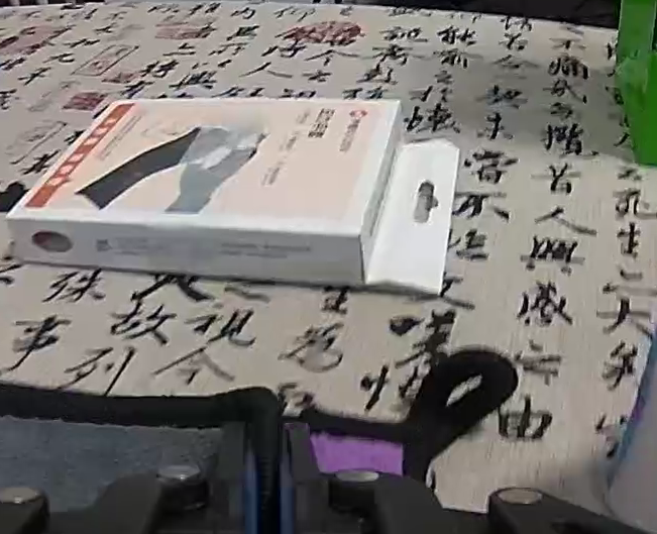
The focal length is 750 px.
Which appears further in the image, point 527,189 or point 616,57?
point 616,57

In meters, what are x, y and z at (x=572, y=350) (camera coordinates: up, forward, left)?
(-0.025, 0.215, -0.073)

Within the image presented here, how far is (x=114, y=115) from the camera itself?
316mm

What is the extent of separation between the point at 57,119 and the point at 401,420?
0.866 feet

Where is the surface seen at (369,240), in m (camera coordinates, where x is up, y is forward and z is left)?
(0.008, 0.244, -0.013)

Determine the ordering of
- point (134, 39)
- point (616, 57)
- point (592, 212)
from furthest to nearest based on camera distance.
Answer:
point (134, 39)
point (616, 57)
point (592, 212)

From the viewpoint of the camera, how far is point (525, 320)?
0.228 metres

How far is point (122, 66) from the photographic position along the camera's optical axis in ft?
1.378

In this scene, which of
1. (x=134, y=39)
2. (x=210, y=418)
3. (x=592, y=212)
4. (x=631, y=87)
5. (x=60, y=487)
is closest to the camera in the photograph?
(x=60, y=487)

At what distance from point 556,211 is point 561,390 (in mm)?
92

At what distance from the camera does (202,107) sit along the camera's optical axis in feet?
1.013

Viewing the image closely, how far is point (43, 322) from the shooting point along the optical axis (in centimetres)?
24.0

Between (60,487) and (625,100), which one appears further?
(625,100)

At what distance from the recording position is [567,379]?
0.207 meters

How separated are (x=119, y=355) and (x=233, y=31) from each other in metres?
0.284

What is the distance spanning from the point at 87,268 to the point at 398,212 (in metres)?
0.114

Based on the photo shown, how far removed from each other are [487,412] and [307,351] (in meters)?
0.060

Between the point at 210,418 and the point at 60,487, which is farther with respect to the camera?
the point at 210,418

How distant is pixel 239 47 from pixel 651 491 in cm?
35.4

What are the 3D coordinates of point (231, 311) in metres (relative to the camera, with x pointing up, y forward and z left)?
(-0.014, 0.240, 0.031)

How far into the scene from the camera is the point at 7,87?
0.415 metres

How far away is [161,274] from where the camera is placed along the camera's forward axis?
0.258 metres

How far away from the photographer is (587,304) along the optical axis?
0.761 ft
